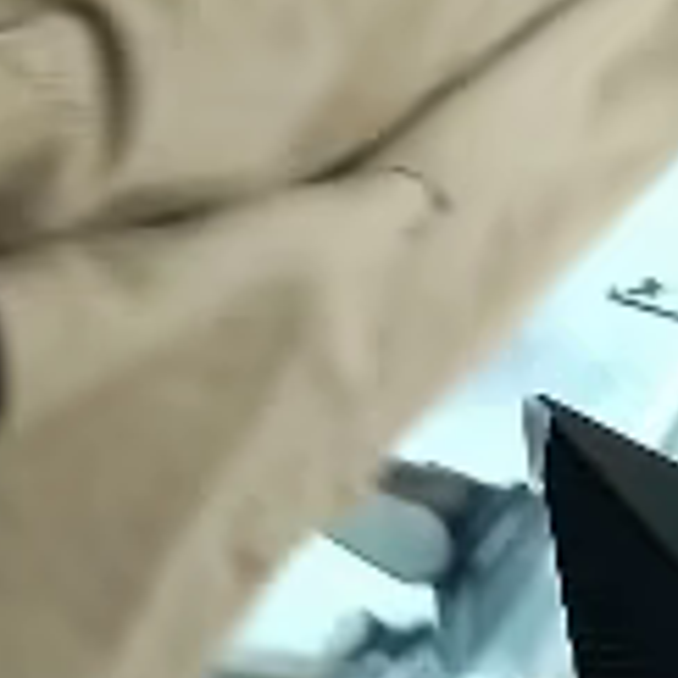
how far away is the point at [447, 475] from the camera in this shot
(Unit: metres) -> about 0.581m
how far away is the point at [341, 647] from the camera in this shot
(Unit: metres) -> about 0.513m
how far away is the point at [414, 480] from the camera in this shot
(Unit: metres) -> about 0.545m
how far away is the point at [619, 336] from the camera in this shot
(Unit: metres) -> about 0.769m
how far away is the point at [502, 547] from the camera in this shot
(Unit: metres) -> about 0.652m
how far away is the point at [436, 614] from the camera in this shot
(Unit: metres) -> about 0.595m
